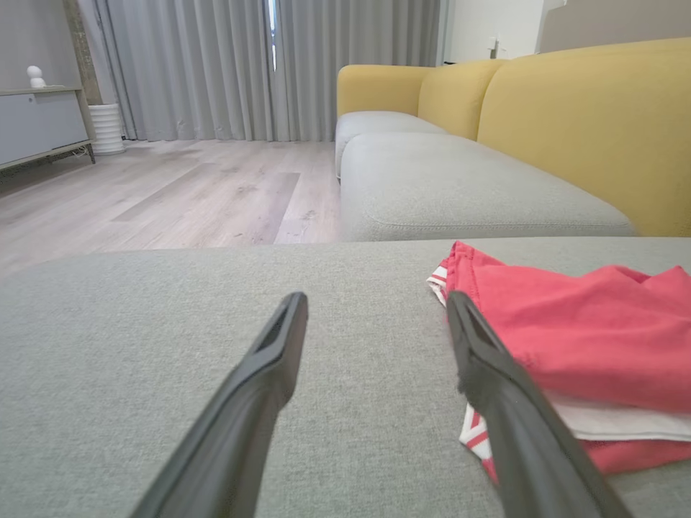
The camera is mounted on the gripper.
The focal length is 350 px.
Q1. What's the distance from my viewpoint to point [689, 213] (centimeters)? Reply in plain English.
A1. 58.0 centimetres.

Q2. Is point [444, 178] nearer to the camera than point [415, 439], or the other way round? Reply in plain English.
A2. Point [415, 439], by the look of it.

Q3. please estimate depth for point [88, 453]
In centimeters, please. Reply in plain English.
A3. Maybe 18.2 centimetres.

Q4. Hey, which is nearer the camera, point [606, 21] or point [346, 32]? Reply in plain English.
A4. Looks like point [606, 21].

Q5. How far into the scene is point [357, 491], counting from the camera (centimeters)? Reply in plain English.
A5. It's roughly 16.0 centimetres from the lens.

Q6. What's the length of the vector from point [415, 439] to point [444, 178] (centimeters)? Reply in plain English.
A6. Best guess: 65.1 centimetres.

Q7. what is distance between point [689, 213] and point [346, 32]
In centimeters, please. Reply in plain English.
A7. My estimate is 334.1 centimetres.

